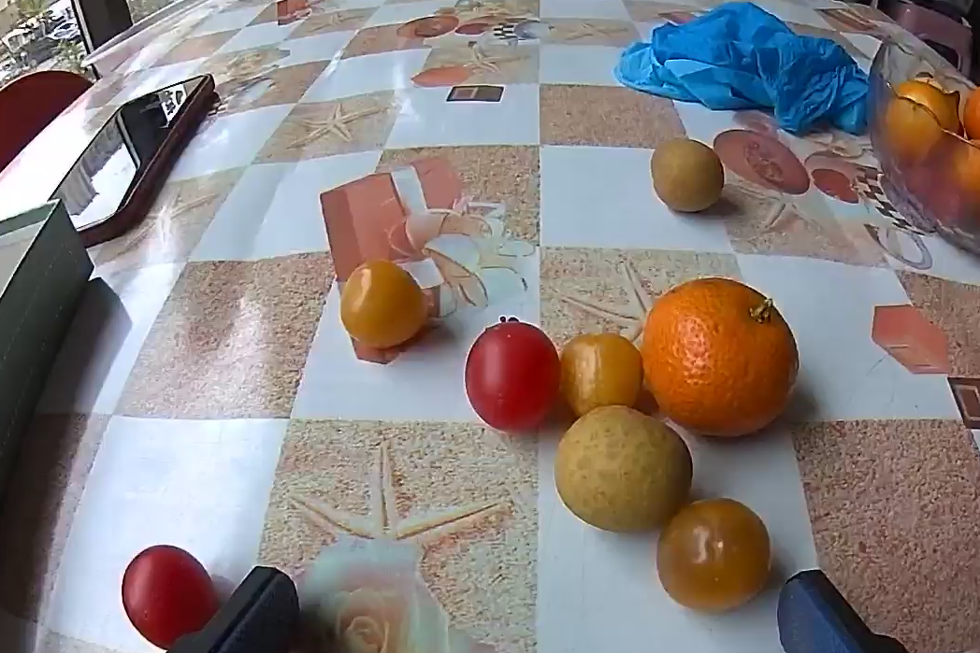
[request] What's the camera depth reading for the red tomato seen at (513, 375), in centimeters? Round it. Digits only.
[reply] 12
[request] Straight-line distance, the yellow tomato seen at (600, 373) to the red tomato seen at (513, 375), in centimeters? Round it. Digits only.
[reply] 2
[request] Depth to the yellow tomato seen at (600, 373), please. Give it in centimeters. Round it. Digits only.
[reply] 13
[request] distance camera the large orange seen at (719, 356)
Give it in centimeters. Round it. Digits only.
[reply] 12
